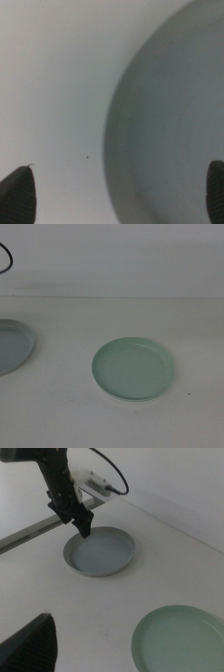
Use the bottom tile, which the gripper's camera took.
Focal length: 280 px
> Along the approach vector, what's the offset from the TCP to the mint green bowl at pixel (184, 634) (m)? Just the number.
0.354
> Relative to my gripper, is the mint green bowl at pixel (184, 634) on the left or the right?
right
